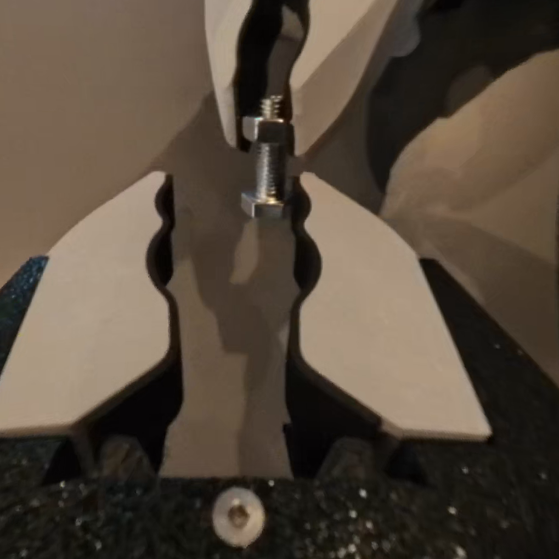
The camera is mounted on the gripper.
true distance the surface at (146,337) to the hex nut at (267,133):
8 centimetres
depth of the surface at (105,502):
5 centimetres
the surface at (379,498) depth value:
6 centimetres
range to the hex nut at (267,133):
13 centimetres
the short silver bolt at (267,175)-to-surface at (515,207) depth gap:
6 centimetres
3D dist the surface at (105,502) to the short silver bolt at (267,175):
10 centimetres
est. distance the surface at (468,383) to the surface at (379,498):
3 centimetres
